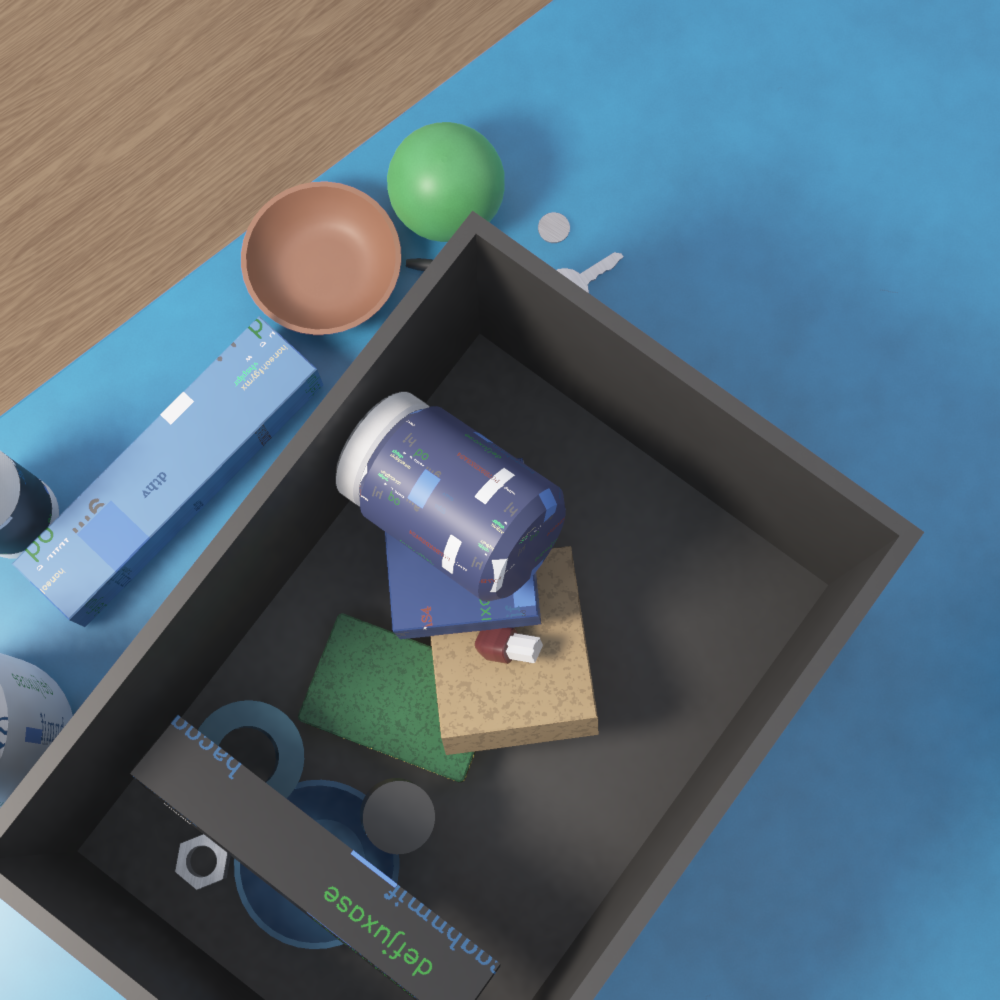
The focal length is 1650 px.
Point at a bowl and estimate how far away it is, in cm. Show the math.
Pixel: (320, 258)
Opposite edges: (241, 258), (400, 258)
Span in the image = 400 - 241 = 159 px
Real span: about 9.0 cm
Depth = focal length * real span / span in the image = 1650 * 9.0 / 159 = 93.4 cm
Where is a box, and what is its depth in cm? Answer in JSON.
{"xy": [517, 687], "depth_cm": 85.4}
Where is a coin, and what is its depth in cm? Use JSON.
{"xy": [553, 227], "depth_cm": 96.3}
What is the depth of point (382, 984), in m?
0.88
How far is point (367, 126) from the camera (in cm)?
171.1
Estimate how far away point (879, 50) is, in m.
0.99
